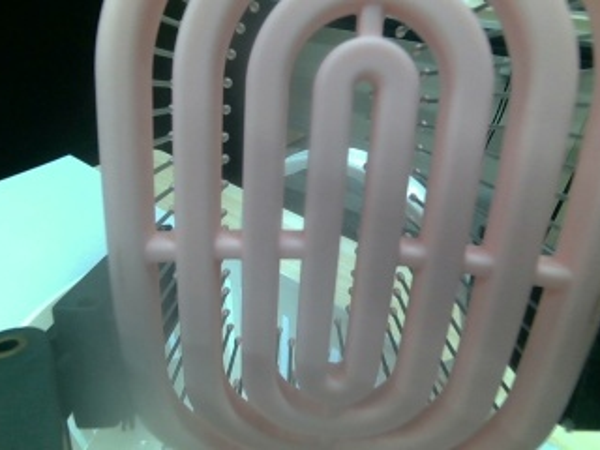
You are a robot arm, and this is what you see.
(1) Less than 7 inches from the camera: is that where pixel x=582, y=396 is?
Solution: yes
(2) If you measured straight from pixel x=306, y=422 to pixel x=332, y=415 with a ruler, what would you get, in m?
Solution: 0.005 metres
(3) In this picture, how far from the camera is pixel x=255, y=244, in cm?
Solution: 6.3 centimetres
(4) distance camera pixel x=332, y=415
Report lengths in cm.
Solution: 7.0 centimetres
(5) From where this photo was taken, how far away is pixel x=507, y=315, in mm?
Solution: 65 millimetres
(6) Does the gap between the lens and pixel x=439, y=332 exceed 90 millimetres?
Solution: no
